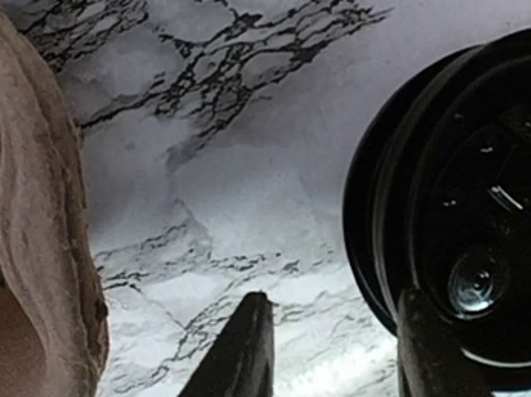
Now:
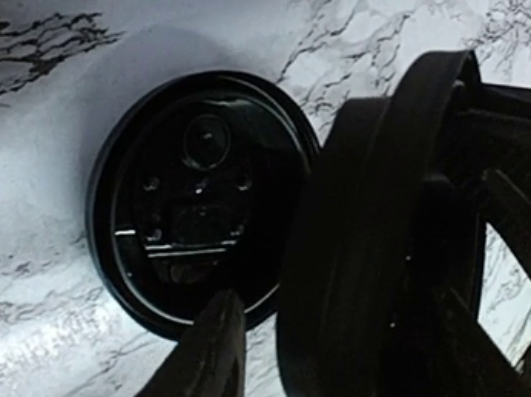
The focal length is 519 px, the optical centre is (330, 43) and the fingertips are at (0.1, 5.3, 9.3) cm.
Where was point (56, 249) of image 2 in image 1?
[329, 246]
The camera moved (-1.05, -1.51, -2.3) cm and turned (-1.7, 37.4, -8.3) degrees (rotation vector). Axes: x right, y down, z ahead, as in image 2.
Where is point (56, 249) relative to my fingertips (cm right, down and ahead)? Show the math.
In image 1: (329, 246)
Lens distortion: too large to triangulate
Depth by eye ≈ 13.4 cm
Right of the camera ≈ -8.3 cm
Down from the camera ≈ 6.2 cm
From the fingertips = (right, down, depth) - fingertips = (-8.3, 6.2, 13.4) - (0.1, 5.3, 9.3) = (-8.4, 0.9, 4.1) cm
Between the fingers? no
